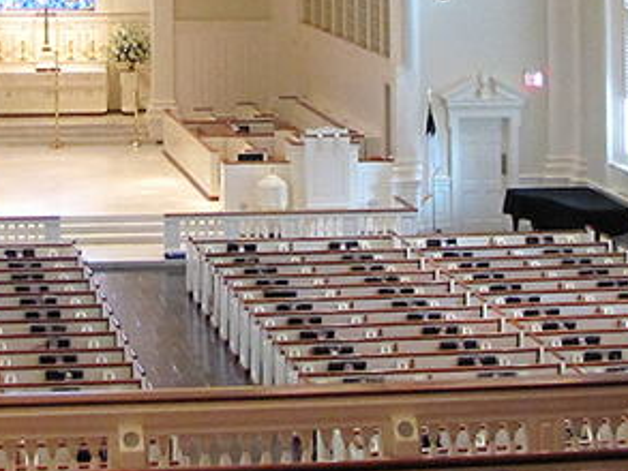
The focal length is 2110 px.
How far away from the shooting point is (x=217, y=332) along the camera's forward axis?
1939cm

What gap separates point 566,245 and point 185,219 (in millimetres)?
5102

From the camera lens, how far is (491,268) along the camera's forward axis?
713 inches

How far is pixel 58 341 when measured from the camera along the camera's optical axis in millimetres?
14942

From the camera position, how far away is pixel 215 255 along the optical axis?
64.0 ft

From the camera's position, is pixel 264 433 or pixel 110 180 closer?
pixel 264 433

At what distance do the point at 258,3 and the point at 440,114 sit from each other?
7121 mm

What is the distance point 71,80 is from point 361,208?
28.1 ft

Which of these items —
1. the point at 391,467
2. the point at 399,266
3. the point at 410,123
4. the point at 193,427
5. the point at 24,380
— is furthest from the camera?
the point at 410,123

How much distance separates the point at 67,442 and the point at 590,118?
647 inches

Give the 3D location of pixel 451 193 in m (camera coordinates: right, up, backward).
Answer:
(1.61, 0.49, -24.84)

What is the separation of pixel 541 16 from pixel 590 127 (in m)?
1.49

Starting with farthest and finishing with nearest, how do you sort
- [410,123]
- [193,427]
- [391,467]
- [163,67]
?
[163,67] > [410,123] > [193,427] > [391,467]

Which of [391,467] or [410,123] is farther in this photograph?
[410,123]

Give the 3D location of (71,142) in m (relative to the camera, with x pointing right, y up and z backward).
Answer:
(-3.50, 1.35, -30.27)

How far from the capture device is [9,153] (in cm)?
2936

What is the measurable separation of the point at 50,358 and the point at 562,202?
34.1ft

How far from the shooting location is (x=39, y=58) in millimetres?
31399

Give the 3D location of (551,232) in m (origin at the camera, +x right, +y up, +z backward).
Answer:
(2.46, 0.03, -21.92)

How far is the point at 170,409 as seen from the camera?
8.74m

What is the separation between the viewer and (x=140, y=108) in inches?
1224

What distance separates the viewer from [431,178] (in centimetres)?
2471

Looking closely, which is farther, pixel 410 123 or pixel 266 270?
pixel 410 123
